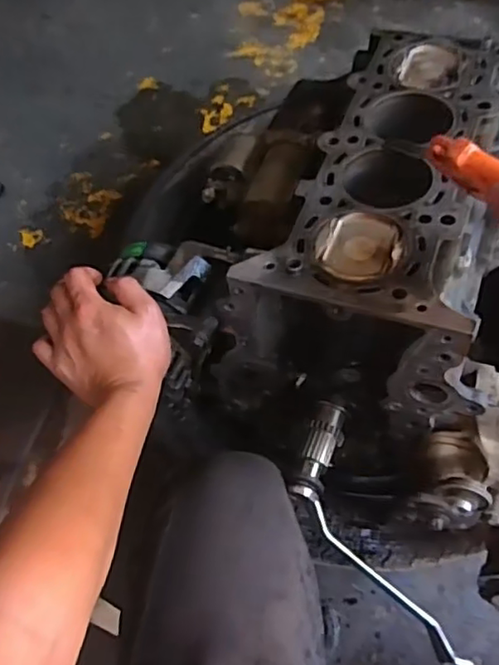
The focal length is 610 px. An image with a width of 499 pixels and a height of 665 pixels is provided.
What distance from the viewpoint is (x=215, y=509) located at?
0.533 meters

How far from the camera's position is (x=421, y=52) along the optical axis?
25.65 inches

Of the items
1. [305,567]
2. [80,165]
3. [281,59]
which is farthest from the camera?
[281,59]

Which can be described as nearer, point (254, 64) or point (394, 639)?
point (394, 639)

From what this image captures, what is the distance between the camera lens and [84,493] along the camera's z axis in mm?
361

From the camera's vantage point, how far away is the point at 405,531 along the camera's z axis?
64.3 cm

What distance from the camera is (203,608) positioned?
1.524 ft

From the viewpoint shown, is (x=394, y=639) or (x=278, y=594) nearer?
(x=278, y=594)

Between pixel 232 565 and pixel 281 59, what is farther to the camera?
pixel 281 59

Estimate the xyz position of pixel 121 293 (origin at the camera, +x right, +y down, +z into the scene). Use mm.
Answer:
(-112, -30, 524)

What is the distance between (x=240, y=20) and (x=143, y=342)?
83.8cm

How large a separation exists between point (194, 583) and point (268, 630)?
0.231ft

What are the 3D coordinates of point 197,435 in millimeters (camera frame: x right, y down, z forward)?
(-62, 122, 686)

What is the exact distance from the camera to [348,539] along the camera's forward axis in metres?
0.638

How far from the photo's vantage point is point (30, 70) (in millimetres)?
1018

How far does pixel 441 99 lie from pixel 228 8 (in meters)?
0.680

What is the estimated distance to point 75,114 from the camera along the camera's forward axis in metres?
1.024

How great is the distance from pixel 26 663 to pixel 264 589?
0.256m

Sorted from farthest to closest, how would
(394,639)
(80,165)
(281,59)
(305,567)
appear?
(281,59)
(80,165)
(394,639)
(305,567)

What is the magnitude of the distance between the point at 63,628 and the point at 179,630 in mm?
182

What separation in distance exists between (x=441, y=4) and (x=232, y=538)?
1085 millimetres

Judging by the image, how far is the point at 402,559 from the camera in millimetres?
647

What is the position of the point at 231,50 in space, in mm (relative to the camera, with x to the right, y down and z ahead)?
(-38, -471, 1118)
